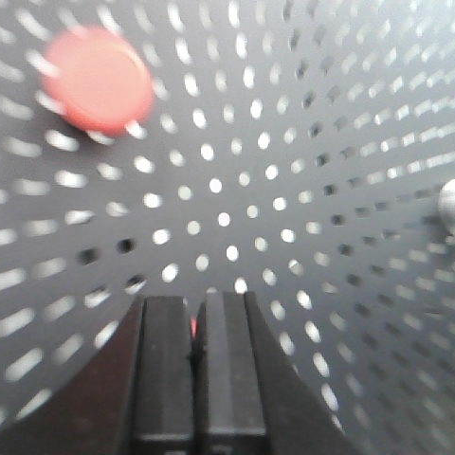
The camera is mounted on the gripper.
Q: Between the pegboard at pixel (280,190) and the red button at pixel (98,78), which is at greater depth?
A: the pegboard
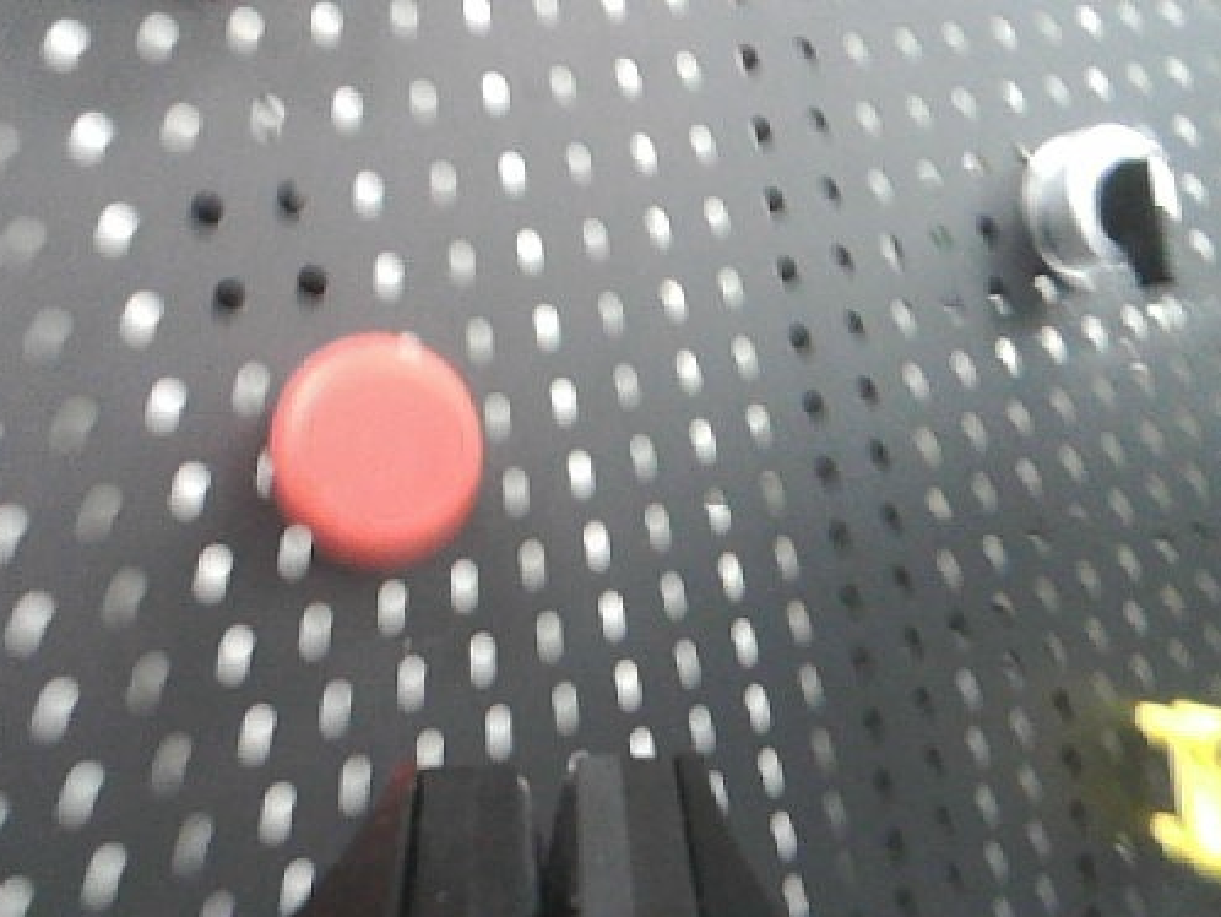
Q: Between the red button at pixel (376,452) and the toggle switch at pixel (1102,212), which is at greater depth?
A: the toggle switch
